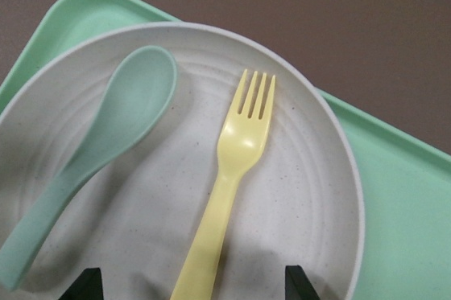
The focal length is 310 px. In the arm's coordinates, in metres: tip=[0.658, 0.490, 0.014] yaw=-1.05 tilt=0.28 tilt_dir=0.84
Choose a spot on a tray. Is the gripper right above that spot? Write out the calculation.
Tray: pixel (416, 271)
Going straight down, the gripper lands at: (194, 275)
Error right in the image ≈ 0.118 m
Error up in the image ≈ -0.001 m
Image right, in the arm's axes = (cos(yaw), sin(yaw)) = (cos(-1.05), sin(-1.05)) = (0.498, -0.867)
Image up, in the arm's axes = (-sin(yaw), cos(yaw)) = (0.867, 0.498)
Move = error right * image right + error up * image up = 0.118 * (0.498, -0.867) + (-0.001) * (0.867, 0.498) = (0.058, -0.103) m
Goal = tip + move = (0.658, 0.490) + (0.058, -0.103) = (0.716, 0.387) m
Length of the move = sqrt(0.058^2 + (-0.103)^2) = 0.118 m
Lined up (within 0.02 m)? 0.118 >= 0.02, so no
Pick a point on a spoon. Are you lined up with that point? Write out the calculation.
Spoon: pixel (141, 88)
Going straight down, the gripper lands at: (194, 275)
Error right in the image ≈ -0.027 m
Error up in the image ≈ 0.100 m
Image right, in the arm's axes = (cos(yaw), sin(yaw)) = (cos(-1.05), sin(-1.05)) = (0.498, -0.867)
Image up, in the arm's axes = (-sin(yaw), cos(yaw)) = (0.867, 0.498)
Move = error right * image right + error up * image up = -0.027 * (0.498, -0.867) + 0.100 * (0.867, 0.498) = (0.073, 0.073) m
Goal = tip + move = (0.658, 0.490) + (0.073, 0.073) = (0.731, 0.563) m
Length of the move = sqrt(0.073^2 + 0.073^2) = 0.103 m
Lined up (within 0.02 m)? 0.103 >= 0.02, so no
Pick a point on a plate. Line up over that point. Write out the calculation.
Plate: pixel (130, 224)
Going straight down, the gripper lands at: (194, 275)
Error right in the image ≈ -0.036 m
Error up in the image ≈ 0.026 m
Image right, in the arm's axes = (cos(yaw), sin(yaw)) = (cos(-1.05), sin(-1.05)) = (0.498, -0.867)
Image up, in the arm's axes = (-sin(yaw), cos(yaw)) = (0.867, 0.498)
Move = error right * image right + error up * image up = -0.036 * (0.498, -0.867) + 0.026 * (0.867, 0.498) = (0.005, 0.044) m
Goal = tip + move = (0.658, 0.490) + (0.005, 0.044) = (0.663, 0.534) m
Length of the move = sqrt(0.005^2 + 0.044^2) = 0.044 m
Lined up already (within 0.02 m)? 0.044 >= 0.02, so no
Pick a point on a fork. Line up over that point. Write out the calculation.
Fork: pixel (242, 138)
Going straight down, the gripper lands at: (194, 275)
Error right in the image ≈ 0.028 m
Error up in the image ≈ 0.071 m
Image right, in the arm's axes = (cos(yaw), sin(yaw)) = (cos(-1.05), sin(-1.05)) = (0.498, -0.867)
Image up, in the arm's axes = (-sin(yaw), cos(yaw)) = (0.867, 0.498)
Move = error right * image right + error up * image up = 0.028 * (0.498, -0.867) + 0.071 * (0.867, 0.498) = (0.076, 0.011) m
Goal = tip + move = (0.658, 0.490) + (0.076, 0.011) = (0.734, 0.501) m
Length of the move = sqrt(0.076^2 + 0.011^2) = 0.077 m
Lined up already (within 0.02 m)? 0.077 >= 0.02, so no
